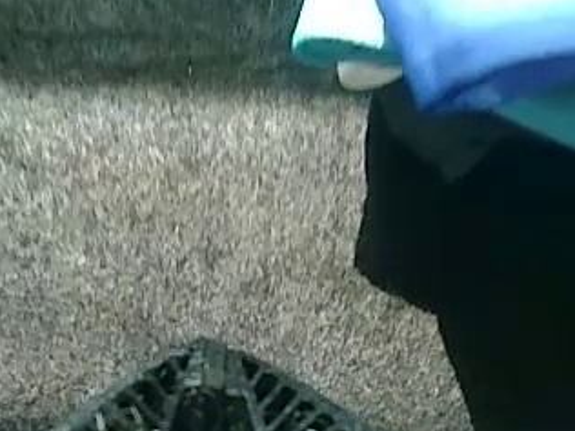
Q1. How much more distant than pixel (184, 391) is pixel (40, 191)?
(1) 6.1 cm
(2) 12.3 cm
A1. (1) 6.1 cm

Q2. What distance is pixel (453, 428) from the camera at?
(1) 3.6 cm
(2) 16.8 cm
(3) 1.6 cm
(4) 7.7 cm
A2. (2) 16.8 cm

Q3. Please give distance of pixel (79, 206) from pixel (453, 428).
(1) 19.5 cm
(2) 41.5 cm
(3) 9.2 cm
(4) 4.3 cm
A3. (3) 9.2 cm

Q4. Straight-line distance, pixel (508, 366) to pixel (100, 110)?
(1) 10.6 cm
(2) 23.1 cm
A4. (1) 10.6 cm

